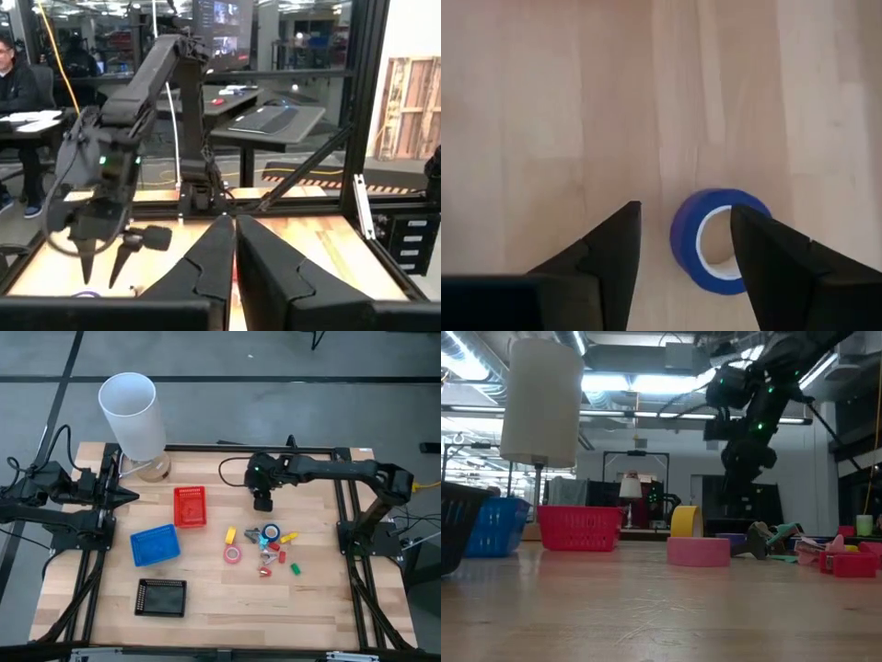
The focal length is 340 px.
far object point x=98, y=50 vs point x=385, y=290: point x=98, y=50
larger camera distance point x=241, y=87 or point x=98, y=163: point x=241, y=87
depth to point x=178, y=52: 60.8 cm
